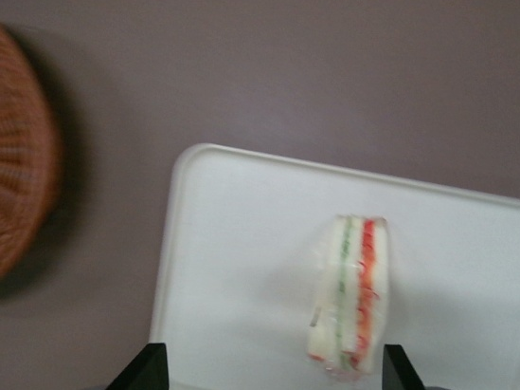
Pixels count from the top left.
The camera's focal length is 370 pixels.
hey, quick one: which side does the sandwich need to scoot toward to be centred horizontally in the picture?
left
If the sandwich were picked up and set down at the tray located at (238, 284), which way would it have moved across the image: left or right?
left
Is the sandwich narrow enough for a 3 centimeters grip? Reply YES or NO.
NO
